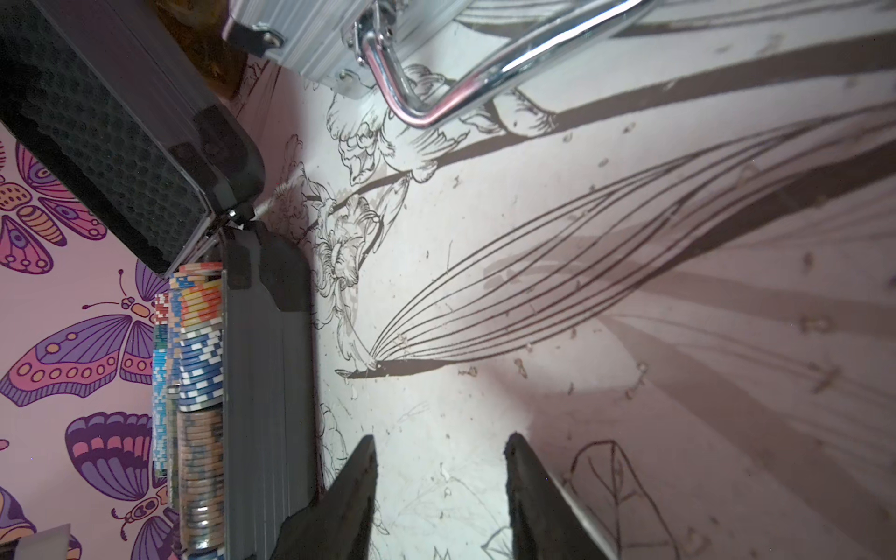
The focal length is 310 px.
Operator: Which way is the bent chrome handle near (509, 73) from the gripper, left or right?
A: left B: right
Robot: B: right
Operator: Guess how far the bent chrome handle near (509, 73) is from the lens.
A: 204 millimetres B: 22 millimetres C: 47 millimetres D: 97 millimetres
Robot: D: 97 millimetres
